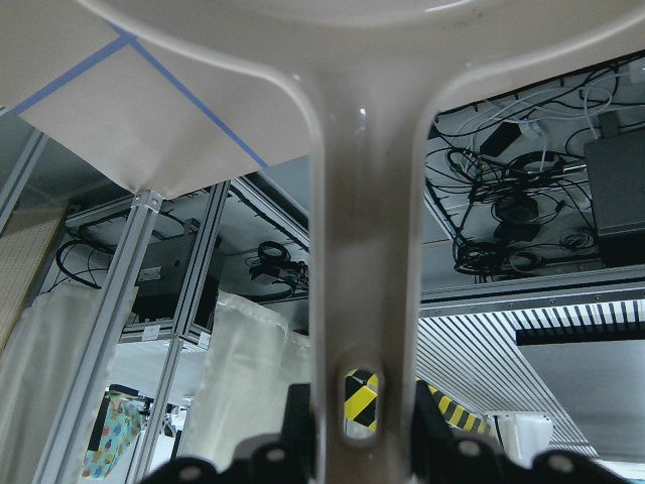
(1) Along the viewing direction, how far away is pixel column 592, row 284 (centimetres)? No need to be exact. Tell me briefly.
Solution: The depth of pixel column 592, row 284 is 90 centimetres.
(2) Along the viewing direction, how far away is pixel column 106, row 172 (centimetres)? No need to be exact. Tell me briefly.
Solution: The depth of pixel column 106, row 172 is 68 centimetres.
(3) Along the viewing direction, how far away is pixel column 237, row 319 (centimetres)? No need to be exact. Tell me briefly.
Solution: The depth of pixel column 237, row 319 is 169 centimetres.
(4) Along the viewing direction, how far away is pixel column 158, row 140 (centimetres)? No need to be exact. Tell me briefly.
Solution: The depth of pixel column 158, row 140 is 61 centimetres.
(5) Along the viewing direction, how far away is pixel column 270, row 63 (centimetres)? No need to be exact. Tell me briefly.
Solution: The depth of pixel column 270, row 63 is 12 centimetres.
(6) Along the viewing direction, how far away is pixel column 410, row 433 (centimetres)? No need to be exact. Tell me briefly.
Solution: The depth of pixel column 410, row 433 is 13 centimetres.
